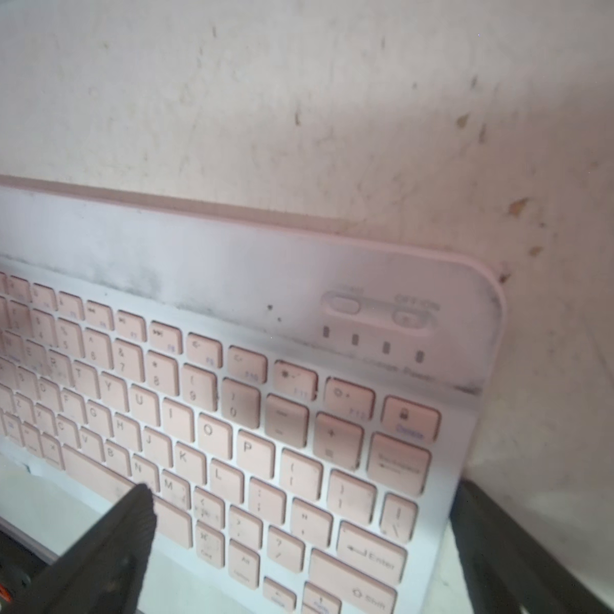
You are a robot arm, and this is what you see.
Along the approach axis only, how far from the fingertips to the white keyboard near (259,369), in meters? Approx. 0.028 m.
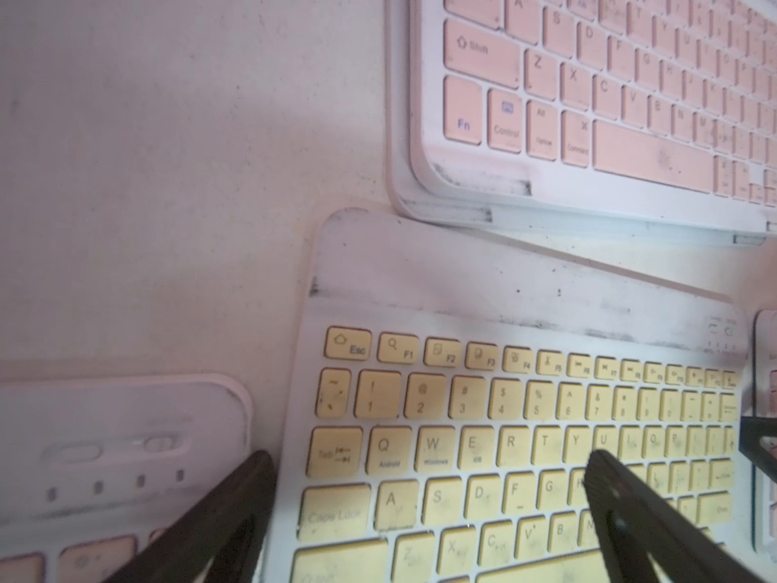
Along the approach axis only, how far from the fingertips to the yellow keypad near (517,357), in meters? Approx. 0.043 m.
